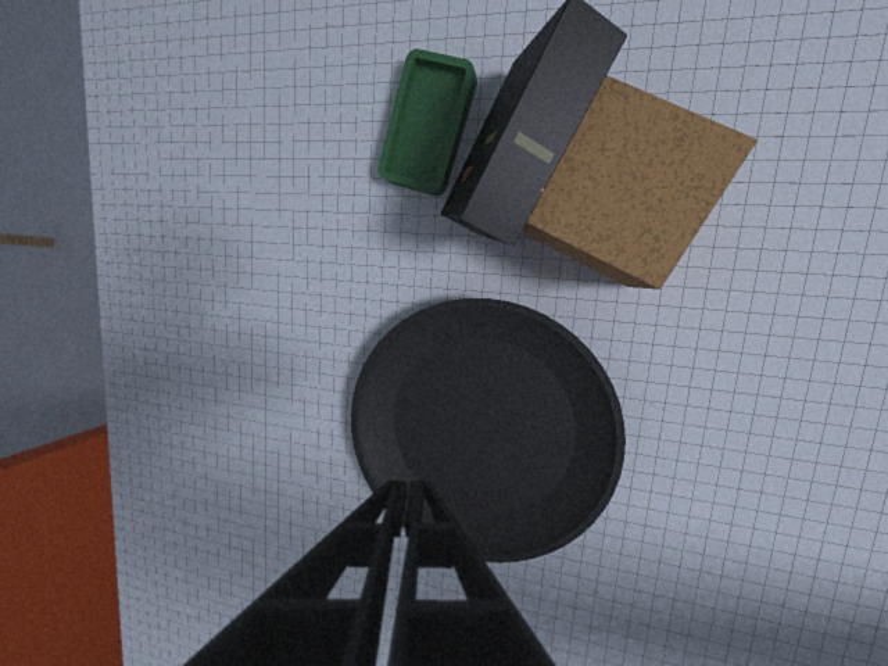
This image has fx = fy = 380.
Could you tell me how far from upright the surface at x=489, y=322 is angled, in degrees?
63
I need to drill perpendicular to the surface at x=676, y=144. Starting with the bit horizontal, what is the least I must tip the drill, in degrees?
90
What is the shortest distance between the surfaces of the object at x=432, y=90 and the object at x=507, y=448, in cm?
6.5
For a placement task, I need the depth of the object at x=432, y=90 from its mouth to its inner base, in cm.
0.8
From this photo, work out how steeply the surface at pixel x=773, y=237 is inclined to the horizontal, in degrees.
0
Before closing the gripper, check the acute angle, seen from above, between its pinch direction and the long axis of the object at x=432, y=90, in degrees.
72
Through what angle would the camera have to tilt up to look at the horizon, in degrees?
74
